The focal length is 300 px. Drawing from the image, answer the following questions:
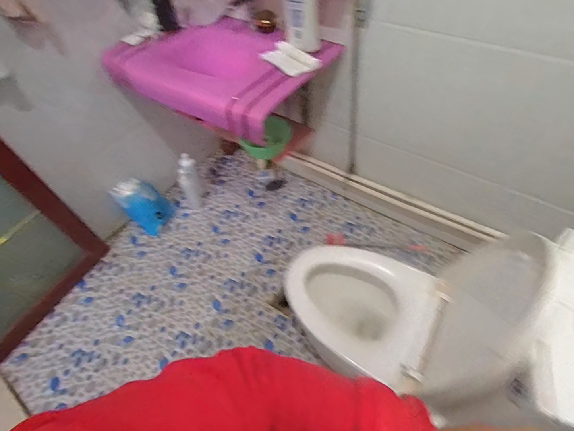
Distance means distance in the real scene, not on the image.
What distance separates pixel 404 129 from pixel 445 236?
0.557 m

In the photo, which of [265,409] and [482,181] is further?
[482,181]

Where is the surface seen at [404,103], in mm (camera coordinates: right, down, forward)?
(489, -464, 1244)

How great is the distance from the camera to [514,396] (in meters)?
0.480

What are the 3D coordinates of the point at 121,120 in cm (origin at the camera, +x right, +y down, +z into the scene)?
(-78.6, -45.1, 142.4)

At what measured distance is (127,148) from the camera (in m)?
1.515

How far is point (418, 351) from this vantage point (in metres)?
0.802

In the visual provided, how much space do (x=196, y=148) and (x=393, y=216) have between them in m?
1.194

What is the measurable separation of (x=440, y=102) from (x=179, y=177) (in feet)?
4.036

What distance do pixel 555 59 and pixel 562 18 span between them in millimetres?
115

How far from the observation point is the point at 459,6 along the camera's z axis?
3.169 ft

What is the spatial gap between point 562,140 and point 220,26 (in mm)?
1346

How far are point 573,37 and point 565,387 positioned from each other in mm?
1008

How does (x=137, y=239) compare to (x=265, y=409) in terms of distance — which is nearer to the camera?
(x=265, y=409)

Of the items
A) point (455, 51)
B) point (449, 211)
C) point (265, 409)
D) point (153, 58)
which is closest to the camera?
point (265, 409)

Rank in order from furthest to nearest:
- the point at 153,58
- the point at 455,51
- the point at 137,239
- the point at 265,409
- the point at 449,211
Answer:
1. the point at 137,239
2. the point at 449,211
3. the point at 153,58
4. the point at 455,51
5. the point at 265,409

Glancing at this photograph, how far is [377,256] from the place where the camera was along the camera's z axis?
971mm

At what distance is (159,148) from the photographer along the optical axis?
162.8cm

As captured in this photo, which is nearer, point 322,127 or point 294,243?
point 322,127

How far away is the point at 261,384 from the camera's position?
0.262m

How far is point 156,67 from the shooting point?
1261 mm

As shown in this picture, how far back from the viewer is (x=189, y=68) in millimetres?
1321

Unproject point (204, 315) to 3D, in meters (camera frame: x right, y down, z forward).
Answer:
(-0.371, 0.450, 1.349)
